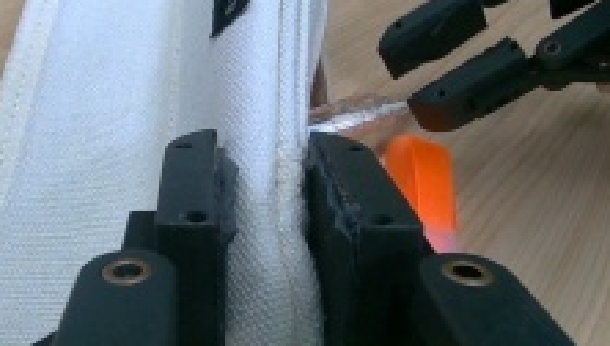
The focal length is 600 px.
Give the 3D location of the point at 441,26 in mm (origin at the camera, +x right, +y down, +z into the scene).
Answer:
(50, -55, 234)

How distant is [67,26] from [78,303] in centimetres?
16.6

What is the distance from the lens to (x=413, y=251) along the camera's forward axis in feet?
0.28

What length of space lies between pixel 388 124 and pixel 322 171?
159 mm

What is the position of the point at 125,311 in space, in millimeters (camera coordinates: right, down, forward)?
(-21, 16, 67)

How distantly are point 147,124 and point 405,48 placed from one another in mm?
104

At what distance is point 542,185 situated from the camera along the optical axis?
0.896ft

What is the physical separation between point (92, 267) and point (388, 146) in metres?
0.19

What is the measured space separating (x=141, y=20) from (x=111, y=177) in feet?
0.22

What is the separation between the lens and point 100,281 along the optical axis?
0.234 feet

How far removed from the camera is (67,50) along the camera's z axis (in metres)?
0.20

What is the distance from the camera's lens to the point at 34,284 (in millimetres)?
158

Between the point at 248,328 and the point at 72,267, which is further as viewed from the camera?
the point at 72,267

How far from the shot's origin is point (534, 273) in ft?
0.79

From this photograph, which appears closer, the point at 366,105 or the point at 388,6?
the point at 366,105

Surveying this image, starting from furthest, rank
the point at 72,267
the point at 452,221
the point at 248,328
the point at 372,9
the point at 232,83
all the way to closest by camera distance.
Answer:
the point at 372,9 > the point at 452,221 > the point at 72,267 > the point at 232,83 > the point at 248,328

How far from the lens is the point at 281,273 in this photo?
0.10 metres

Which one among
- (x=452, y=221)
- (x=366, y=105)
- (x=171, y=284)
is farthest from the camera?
(x=366, y=105)

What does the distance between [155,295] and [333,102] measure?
0.606 ft

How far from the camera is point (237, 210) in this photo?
0.348 feet

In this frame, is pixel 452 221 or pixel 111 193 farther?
pixel 452 221

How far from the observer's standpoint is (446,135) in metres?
0.27

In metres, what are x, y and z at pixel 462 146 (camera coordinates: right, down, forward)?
(0.066, -0.011, 0.268)
